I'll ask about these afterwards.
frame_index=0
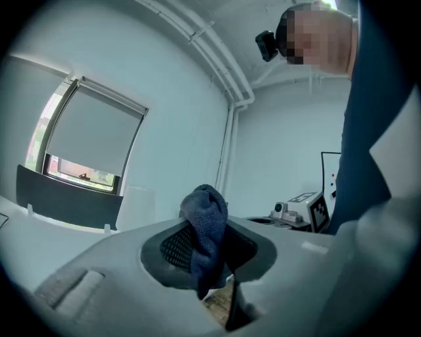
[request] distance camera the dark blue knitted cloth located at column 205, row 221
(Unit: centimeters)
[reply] 7.9 cm
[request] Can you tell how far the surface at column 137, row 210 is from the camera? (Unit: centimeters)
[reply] 28.9 cm
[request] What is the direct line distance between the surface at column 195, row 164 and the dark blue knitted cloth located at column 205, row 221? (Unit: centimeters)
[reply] 102.1 cm
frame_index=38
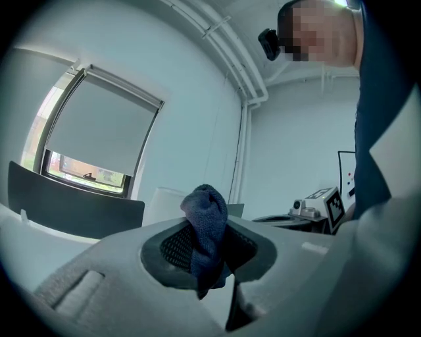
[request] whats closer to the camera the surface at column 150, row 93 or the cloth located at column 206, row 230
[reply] the cloth located at column 206, row 230
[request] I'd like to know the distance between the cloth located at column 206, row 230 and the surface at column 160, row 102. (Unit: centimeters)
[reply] 97.0 cm
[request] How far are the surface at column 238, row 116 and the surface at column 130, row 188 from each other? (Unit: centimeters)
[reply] 164.9 cm
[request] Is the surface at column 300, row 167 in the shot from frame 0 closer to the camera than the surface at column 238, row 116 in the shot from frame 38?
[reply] yes
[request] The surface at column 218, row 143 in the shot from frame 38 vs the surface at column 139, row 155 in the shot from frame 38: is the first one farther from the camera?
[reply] yes
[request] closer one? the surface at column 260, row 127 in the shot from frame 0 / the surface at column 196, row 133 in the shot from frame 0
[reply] the surface at column 196, row 133 in the shot from frame 0
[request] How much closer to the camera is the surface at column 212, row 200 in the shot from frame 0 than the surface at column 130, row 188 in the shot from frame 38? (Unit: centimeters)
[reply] 53.1 cm
